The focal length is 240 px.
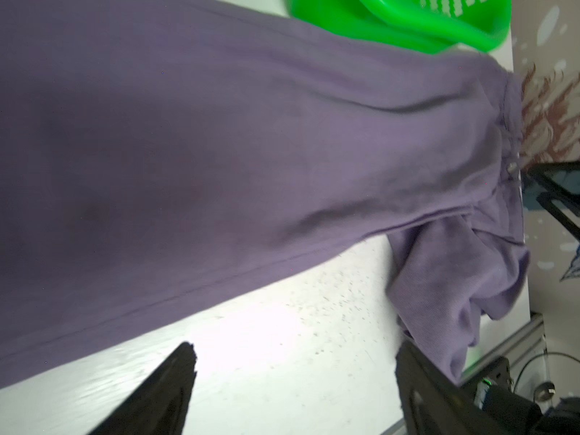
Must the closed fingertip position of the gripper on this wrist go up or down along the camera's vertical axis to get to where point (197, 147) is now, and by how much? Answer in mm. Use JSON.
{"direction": "up", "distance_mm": 99}

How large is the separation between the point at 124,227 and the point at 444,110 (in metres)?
0.411

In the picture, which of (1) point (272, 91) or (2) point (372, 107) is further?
(2) point (372, 107)

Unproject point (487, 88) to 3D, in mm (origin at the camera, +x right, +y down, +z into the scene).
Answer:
(364, -223, 438)

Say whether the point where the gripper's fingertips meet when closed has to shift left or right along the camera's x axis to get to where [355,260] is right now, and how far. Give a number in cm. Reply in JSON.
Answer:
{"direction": "right", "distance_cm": 7.0}

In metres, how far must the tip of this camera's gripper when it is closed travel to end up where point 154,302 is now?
0.119

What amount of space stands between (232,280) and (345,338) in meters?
0.139

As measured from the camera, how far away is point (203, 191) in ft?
0.613

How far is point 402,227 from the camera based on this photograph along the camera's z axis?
0.896 ft

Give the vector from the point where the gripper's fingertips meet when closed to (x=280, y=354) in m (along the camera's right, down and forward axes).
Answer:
(-0.010, 0.065, 0.123)

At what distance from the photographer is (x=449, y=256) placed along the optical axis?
0.260 meters

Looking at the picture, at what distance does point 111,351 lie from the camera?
158mm

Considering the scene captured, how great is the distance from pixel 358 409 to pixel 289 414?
3.49 inches

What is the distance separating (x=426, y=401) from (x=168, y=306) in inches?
6.33

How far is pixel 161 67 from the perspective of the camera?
0.577ft

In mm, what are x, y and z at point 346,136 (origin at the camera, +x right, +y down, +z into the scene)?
(60, -80, 256)

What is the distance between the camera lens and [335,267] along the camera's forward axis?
0.249 metres

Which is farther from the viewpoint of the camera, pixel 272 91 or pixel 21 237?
pixel 272 91

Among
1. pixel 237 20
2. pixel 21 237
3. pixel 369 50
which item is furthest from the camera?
pixel 369 50

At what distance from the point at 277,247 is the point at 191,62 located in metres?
0.153

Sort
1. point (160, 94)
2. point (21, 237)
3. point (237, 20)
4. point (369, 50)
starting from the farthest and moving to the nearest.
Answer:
1. point (369, 50)
2. point (237, 20)
3. point (160, 94)
4. point (21, 237)

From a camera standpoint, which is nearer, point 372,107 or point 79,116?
point 79,116

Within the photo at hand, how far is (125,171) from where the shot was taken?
163 millimetres

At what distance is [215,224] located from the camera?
19.1 cm

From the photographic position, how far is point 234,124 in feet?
0.656

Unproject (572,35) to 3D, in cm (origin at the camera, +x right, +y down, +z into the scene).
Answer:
(56.4, -33.9, 46.8)

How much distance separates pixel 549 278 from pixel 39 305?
0.817 metres
